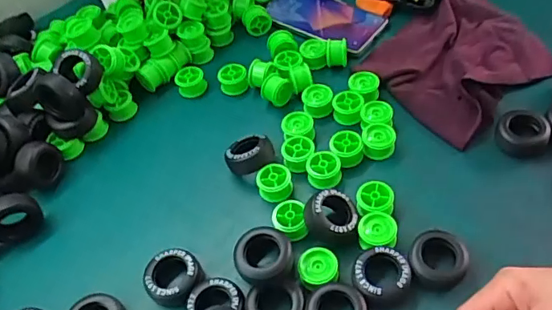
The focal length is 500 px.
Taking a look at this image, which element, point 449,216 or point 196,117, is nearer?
point 449,216

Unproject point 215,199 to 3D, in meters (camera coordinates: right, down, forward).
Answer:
(-0.063, 0.046, 0.524)

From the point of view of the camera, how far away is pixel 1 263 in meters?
0.489

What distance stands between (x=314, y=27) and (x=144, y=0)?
8.53 inches

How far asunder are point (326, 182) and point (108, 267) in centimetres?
22.7

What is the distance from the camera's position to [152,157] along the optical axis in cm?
56.6

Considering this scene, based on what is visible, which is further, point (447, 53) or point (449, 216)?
point (447, 53)

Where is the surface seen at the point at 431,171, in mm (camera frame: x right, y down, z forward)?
(155, 16, 486)

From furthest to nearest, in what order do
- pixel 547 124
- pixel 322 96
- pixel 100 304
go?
pixel 322 96, pixel 547 124, pixel 100 304

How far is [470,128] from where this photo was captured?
505 mm

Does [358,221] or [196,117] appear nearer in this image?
[358,221]

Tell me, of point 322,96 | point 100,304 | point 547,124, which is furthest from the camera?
point 322,96

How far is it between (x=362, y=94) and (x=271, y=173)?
136mm

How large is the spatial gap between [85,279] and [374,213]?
0.923 feet

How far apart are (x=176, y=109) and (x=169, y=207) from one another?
0.420 feet

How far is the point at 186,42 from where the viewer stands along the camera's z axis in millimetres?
606

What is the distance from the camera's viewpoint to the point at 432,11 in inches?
23.68

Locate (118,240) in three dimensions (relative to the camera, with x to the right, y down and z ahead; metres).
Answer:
(-0.157, 0.086, 0.506)

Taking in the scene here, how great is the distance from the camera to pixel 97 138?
579mm

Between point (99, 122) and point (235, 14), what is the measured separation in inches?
8.61

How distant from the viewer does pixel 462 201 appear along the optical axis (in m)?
0.462

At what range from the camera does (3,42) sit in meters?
0.649

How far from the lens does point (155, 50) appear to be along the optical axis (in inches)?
23.61
